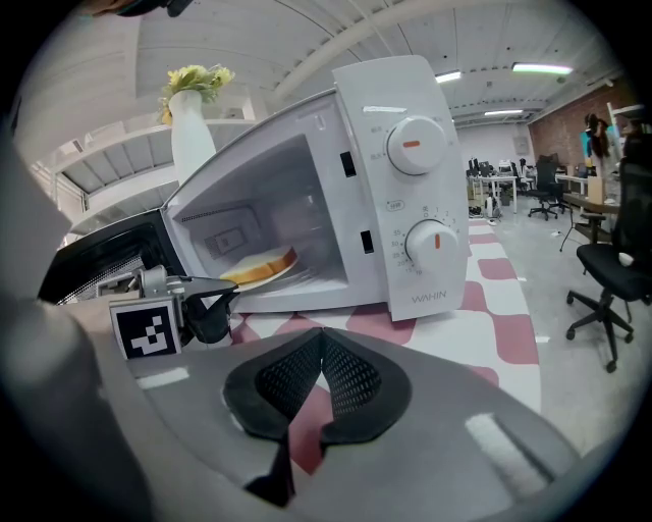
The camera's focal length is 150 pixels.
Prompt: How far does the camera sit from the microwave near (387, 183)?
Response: The microwave near (387, 183) lies at roughly 103mm from the camera.

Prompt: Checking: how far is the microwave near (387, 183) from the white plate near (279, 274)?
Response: distance from the microwave near (387, 183) to the white plate near (279, 274) is roughly 191mm

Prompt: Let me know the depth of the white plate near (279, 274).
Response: Measured from the camera, the white plate near (279, 274) is 230mm away.

